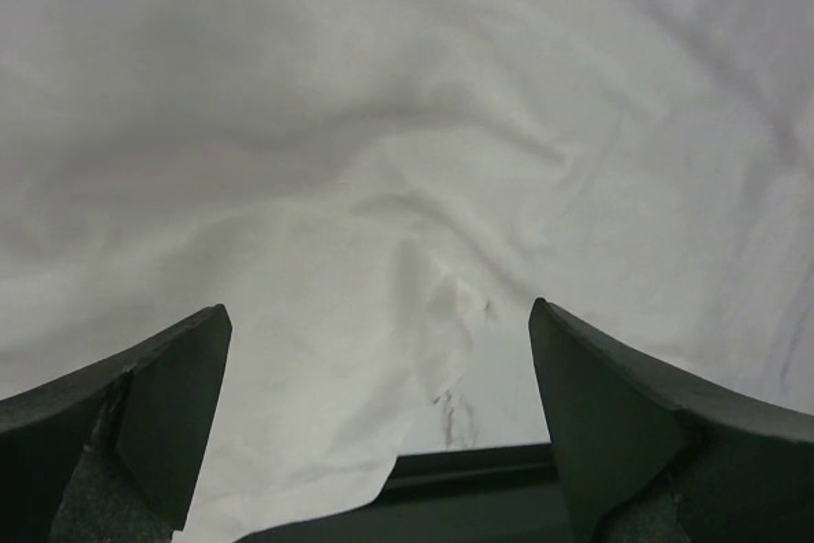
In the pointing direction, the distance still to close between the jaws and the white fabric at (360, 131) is 105mm.
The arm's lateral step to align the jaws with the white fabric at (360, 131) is 7mm left.
